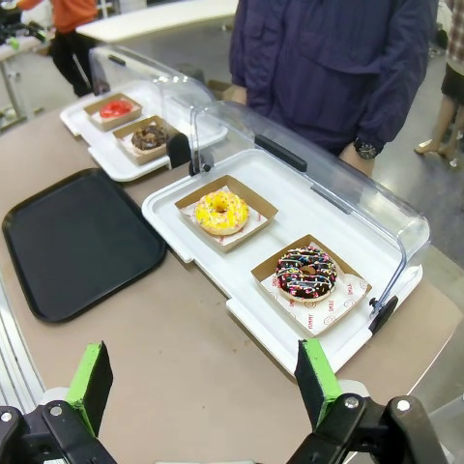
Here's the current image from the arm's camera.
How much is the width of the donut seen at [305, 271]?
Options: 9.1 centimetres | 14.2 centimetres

9.1 centimetres

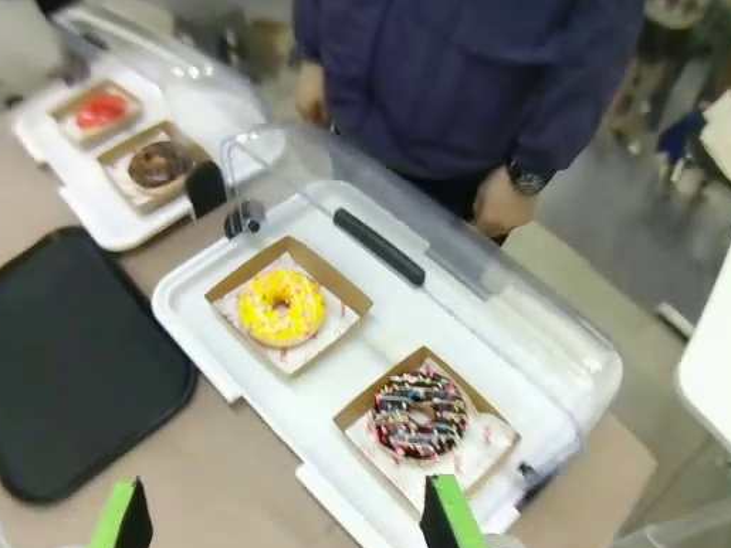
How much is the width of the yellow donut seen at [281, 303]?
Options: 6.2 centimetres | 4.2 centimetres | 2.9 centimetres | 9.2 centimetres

9.2 centimetres

